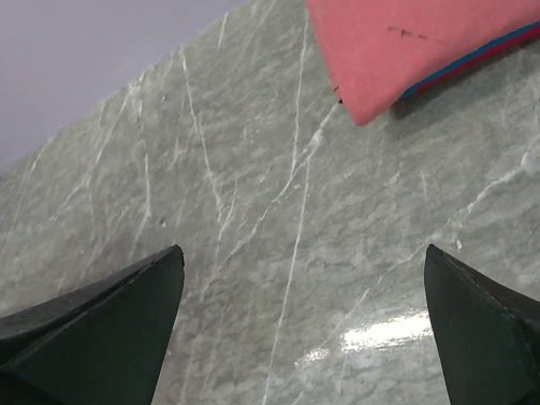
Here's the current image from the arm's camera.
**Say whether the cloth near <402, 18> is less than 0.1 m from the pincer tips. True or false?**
false

